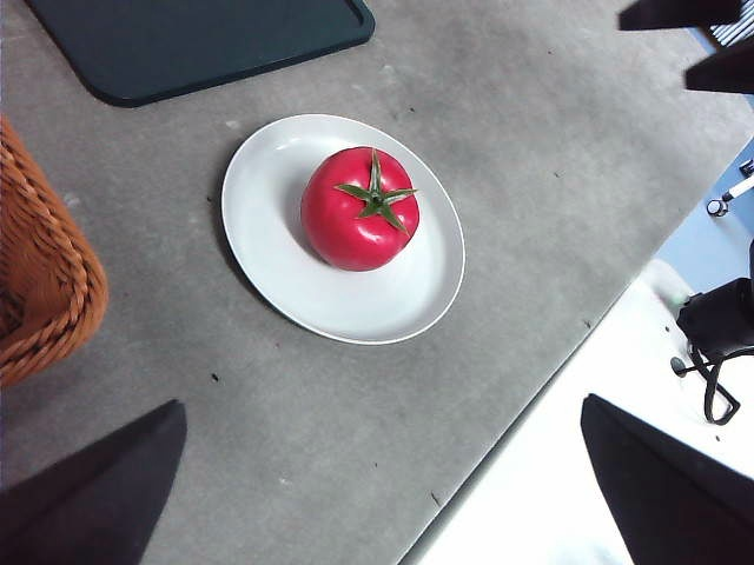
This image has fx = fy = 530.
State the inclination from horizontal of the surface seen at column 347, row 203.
26 degrees

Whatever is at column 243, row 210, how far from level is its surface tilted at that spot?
19 degrees

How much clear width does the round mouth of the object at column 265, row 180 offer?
176mm

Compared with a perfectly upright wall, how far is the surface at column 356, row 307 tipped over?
88 degrees

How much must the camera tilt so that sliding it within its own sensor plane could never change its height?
35 degrees

